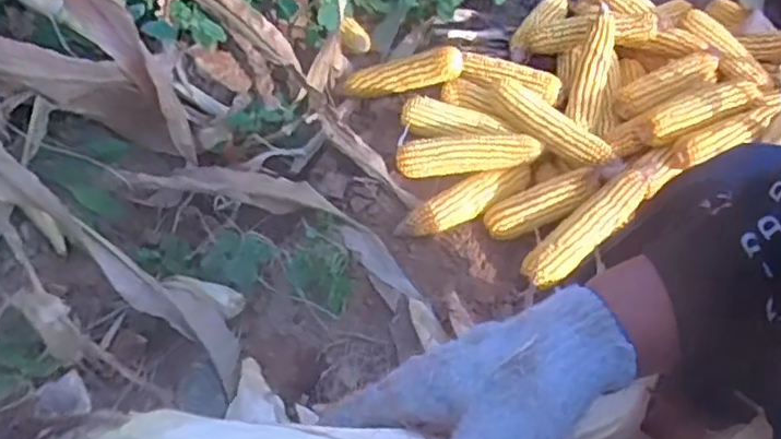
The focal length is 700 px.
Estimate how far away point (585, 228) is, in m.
0.916
